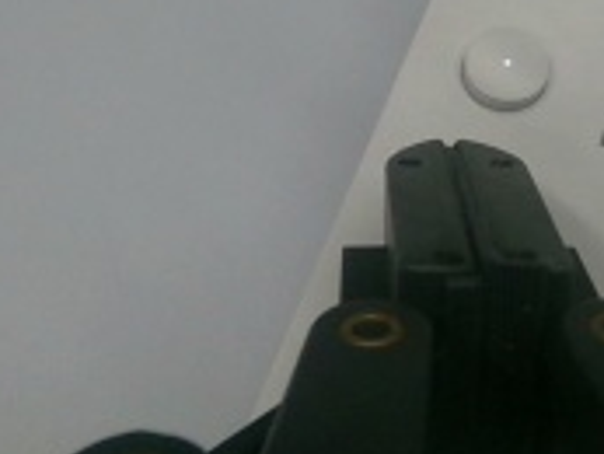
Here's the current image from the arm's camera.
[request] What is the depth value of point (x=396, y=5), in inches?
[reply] 6.6 inches
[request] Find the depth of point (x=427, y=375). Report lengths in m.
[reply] 0.063 metres
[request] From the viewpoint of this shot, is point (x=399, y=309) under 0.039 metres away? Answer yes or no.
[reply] no
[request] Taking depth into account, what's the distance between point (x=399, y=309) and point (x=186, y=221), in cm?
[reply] 8.9 centimetres
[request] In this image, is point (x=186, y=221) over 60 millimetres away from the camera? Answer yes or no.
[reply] yes
